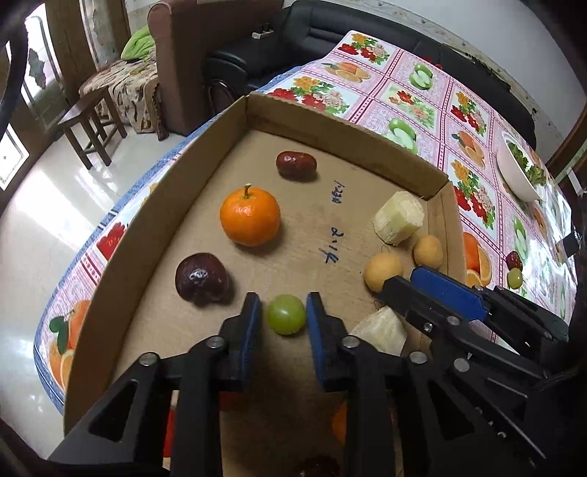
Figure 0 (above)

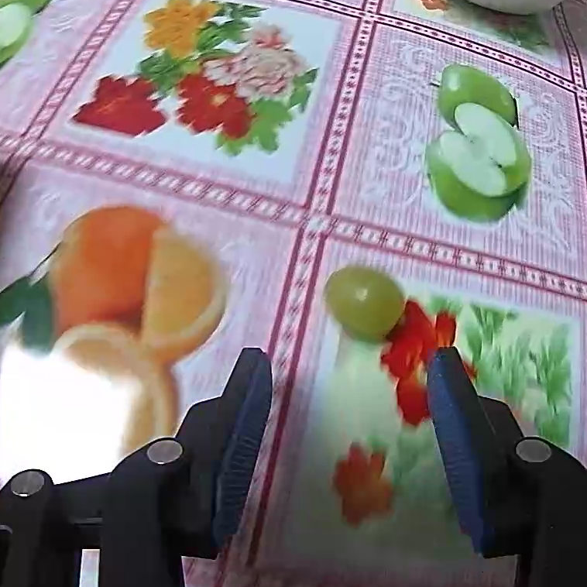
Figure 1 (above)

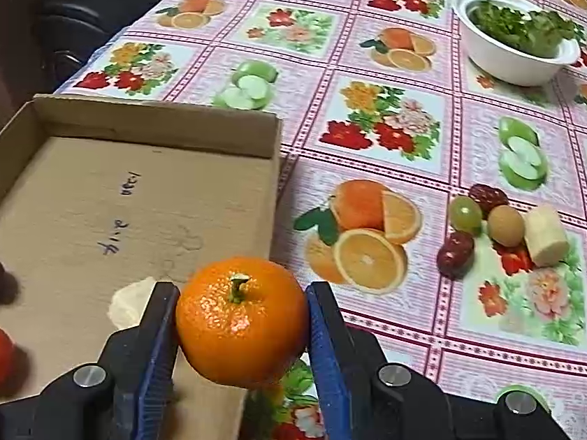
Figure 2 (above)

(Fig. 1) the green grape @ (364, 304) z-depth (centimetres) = 14.9
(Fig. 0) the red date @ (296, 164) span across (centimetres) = 3.2
